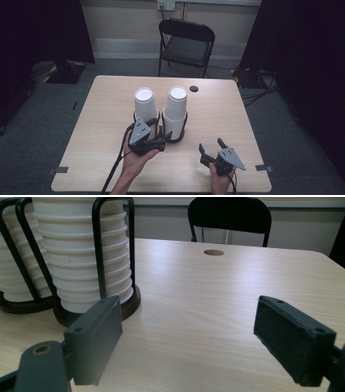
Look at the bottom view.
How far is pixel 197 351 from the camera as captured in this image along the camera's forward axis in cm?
16.9

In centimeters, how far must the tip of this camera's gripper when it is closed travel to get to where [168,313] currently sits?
11.0

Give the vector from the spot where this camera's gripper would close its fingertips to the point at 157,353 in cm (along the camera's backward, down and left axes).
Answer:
(-5.5, 4.7, 2.3)

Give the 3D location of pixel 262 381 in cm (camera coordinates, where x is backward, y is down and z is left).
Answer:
(-14.2, 7.0, -7.3)

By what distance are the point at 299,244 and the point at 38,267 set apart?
165.0 cm

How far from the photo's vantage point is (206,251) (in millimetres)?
439

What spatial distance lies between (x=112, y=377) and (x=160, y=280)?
18.2 centimetres

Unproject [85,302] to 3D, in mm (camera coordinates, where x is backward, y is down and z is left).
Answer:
(-186, 8, 91)

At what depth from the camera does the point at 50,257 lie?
17.2 cm

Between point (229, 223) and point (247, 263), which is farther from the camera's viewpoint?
point (229, 223)

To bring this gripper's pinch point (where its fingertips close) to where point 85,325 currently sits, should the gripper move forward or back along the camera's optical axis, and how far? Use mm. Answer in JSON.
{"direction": "back", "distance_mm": 43}

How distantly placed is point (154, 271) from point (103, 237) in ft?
0.562

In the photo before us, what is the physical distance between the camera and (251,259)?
0.387m

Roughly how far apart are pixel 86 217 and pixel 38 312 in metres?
0.152

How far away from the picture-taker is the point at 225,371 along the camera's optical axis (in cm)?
14.9

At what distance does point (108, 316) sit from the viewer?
85 millimetres

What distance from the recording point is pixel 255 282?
0.963 ft

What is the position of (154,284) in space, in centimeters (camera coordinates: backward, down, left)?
(-28.7, -1.6, 2.9)

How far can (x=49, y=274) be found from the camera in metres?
0.195

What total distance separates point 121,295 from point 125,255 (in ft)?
0.151

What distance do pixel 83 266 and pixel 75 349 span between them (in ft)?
0.405

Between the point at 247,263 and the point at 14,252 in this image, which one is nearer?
the point at 14,252

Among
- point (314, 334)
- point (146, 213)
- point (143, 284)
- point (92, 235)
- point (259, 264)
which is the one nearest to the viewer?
point (314, 334)

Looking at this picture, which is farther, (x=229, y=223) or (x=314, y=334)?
(x=229, y=223)

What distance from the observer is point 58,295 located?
0.646ft

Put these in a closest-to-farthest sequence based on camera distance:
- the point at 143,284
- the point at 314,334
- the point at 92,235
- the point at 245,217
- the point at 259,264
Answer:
the point at 314,334
the point at 92,235
the point at 143,284
the point at 259,264
the point at 245,217

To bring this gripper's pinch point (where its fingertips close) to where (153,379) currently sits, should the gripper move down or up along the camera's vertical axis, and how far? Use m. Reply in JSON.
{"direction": "down", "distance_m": 0.061}
